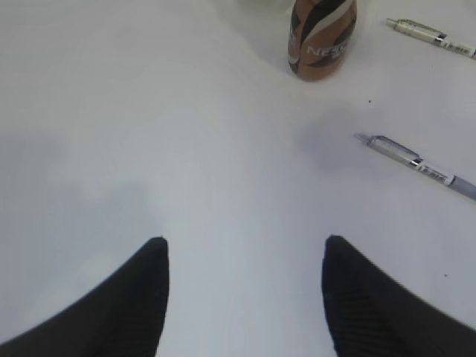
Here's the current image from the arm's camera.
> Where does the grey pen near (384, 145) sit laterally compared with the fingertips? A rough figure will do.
Taken left-right from the claw, the grey pen near (384, 145) is located 5 inches right.
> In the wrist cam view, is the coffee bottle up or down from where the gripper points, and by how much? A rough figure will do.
Looking through the wrist camera, the vertical separation between the gripper's forward line and the coffee bottle is 3 inches up.
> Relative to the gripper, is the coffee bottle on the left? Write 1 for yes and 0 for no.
0
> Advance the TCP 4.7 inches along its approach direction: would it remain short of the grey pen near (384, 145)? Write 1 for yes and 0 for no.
1
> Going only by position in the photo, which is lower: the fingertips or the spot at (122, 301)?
In the photo, the spot at (122, 301) appears lower than the fingertips.
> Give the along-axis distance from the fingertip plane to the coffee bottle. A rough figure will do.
The forward distance from the fingertips along the gripper's axis to the coffee bottle is 9 inches.
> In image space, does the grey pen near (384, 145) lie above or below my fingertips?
The grey pen near (384, 145) appears above the fingertips in the shot.
